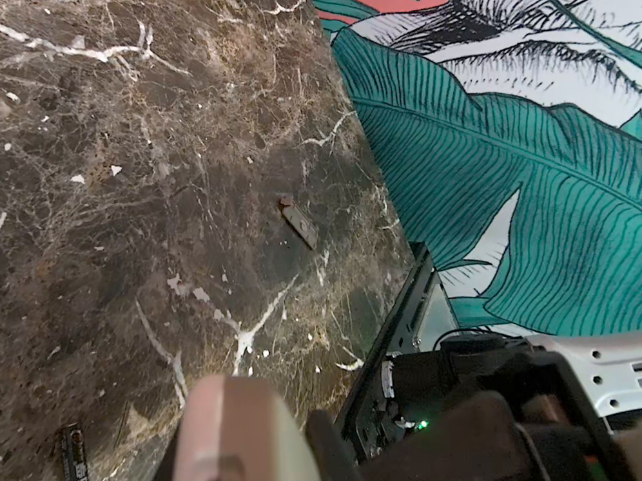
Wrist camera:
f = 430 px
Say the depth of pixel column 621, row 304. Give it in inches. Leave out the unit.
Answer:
27
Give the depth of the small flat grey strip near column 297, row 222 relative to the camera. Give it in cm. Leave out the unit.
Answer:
43
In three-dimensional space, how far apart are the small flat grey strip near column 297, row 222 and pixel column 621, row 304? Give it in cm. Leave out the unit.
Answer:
52
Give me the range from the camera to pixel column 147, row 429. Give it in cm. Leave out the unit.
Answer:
24
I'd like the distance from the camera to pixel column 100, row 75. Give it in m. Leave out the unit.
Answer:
0.26
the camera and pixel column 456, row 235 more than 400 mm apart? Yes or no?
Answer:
yes
